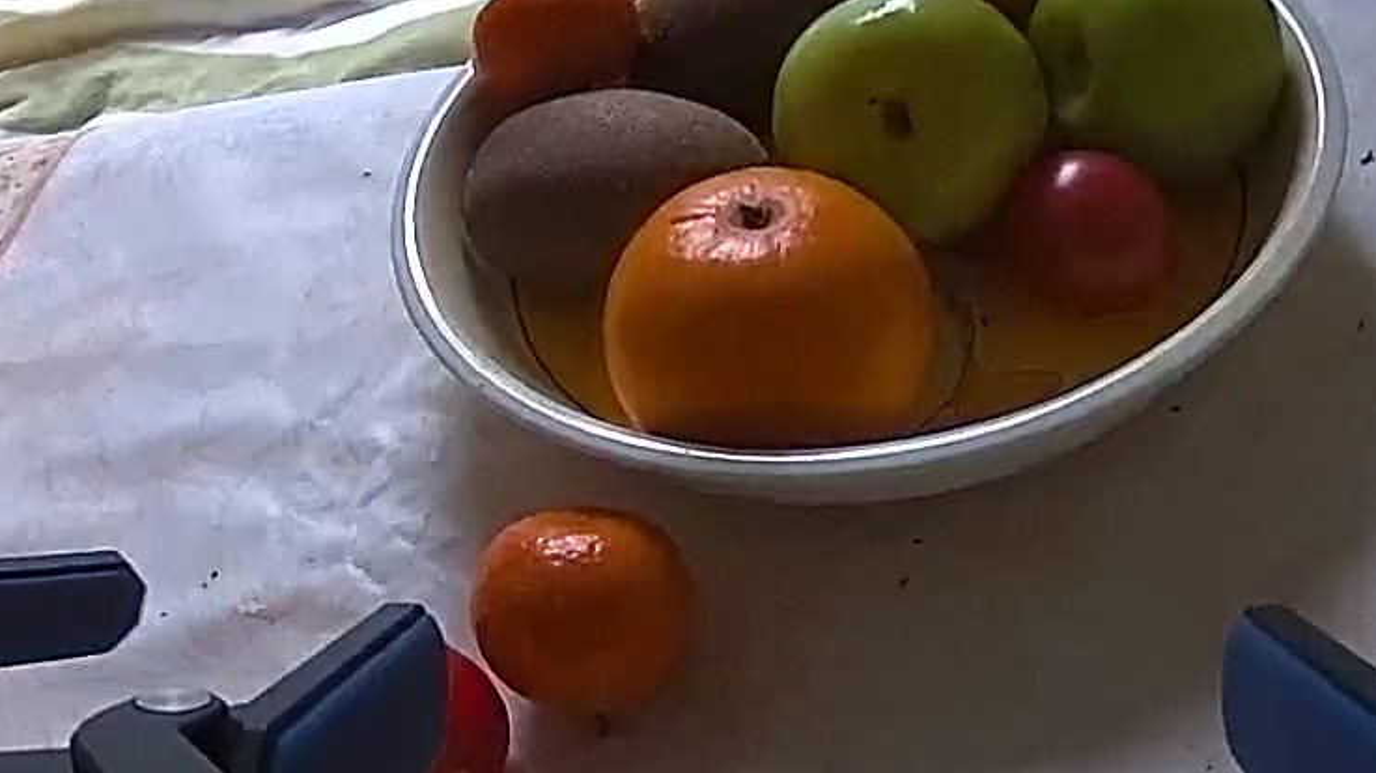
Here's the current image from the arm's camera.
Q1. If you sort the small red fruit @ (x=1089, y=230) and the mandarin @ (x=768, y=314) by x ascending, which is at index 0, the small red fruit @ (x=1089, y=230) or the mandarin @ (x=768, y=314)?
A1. the mandarin

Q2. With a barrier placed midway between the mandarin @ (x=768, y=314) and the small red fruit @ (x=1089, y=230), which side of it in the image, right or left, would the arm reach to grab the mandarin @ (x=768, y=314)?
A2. left

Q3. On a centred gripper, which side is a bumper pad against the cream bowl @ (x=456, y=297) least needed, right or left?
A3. right

